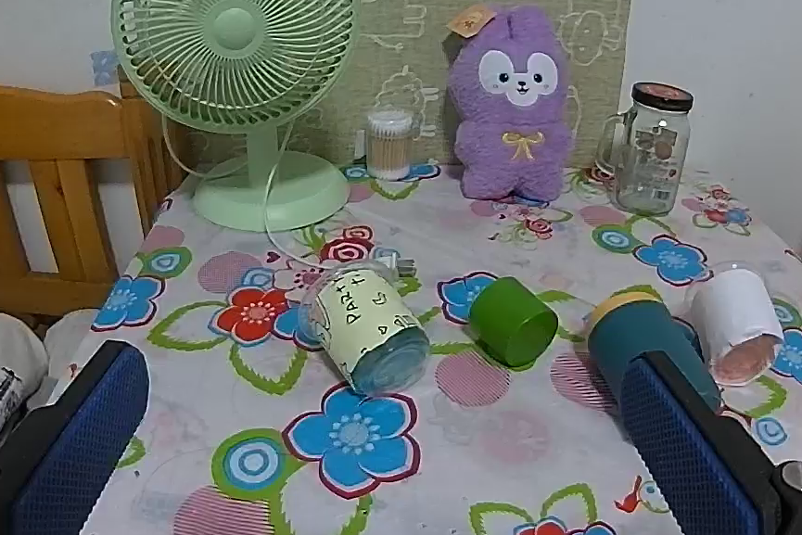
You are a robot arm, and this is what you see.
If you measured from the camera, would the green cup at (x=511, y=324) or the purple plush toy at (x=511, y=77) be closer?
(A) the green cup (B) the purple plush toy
(A)
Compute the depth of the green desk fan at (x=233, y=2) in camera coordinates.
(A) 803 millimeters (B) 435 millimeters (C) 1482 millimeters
(B)
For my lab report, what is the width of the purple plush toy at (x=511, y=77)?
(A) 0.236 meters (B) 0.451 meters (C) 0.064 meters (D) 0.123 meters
(D)
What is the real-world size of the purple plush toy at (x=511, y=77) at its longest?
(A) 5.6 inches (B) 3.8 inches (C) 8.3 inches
(C)
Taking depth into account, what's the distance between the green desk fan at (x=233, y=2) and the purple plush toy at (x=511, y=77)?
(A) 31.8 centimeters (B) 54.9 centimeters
(A)
